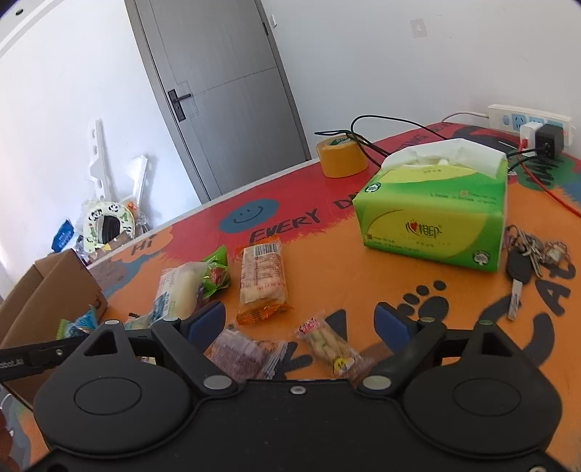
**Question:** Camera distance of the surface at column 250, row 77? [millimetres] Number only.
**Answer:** 1595

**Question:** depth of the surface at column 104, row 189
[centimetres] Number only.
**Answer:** 148.9

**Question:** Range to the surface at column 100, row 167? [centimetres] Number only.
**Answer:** 143.6

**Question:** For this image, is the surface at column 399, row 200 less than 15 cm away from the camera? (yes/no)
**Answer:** No.

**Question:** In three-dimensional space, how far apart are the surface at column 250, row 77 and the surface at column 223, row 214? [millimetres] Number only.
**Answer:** 1583

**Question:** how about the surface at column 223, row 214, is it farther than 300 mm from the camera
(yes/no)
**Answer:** Yes.

